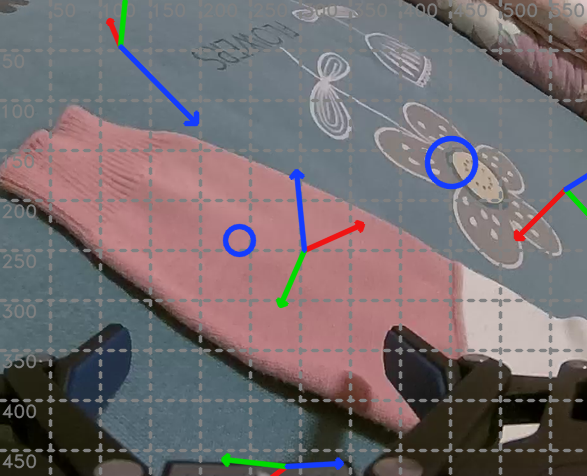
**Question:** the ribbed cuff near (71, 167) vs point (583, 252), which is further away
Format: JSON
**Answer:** {"estimate": "point (583, 252)"}

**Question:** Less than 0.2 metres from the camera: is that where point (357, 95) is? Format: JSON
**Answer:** {"estimate": false}

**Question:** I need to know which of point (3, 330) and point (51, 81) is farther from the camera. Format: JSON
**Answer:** {"estimate": "point (51, 81)"}

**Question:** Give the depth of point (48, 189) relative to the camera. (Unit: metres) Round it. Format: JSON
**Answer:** {"estimate_m": 0.17}

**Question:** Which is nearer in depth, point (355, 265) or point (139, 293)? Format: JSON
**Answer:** {"estimate": "point (139, 293)"}

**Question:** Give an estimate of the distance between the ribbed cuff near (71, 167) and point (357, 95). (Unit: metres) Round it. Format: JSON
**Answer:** {"estimate_m": 0.24}

